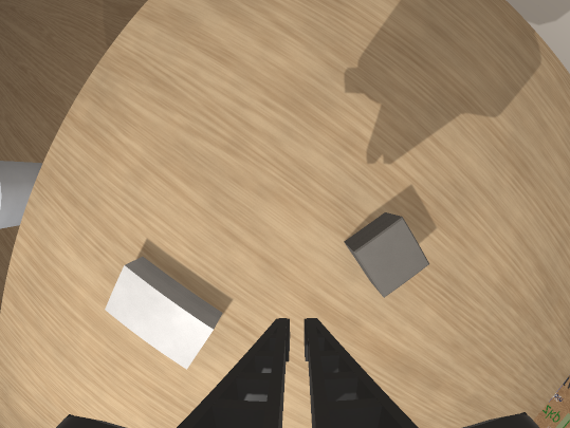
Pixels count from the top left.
depth of point (7,50) = 97 cm
depth offset point (43,99) relative to the block near (387,253) = 79 cm
depth at point (350,131) = 24 cm
